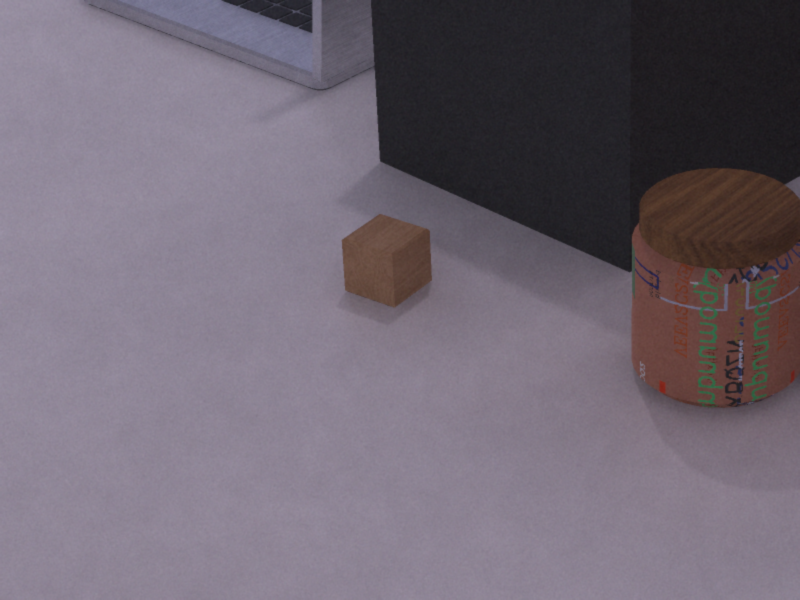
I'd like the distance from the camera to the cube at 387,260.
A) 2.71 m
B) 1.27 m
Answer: B
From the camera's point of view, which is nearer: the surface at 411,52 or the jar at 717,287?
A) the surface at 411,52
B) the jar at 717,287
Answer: B
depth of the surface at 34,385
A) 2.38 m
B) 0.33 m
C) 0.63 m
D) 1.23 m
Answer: D
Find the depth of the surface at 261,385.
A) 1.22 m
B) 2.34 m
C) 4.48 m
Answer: A
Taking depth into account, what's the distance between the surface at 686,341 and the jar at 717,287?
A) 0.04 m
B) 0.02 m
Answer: A
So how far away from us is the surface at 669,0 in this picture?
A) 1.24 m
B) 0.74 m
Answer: A
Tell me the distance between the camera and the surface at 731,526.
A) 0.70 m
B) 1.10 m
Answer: B
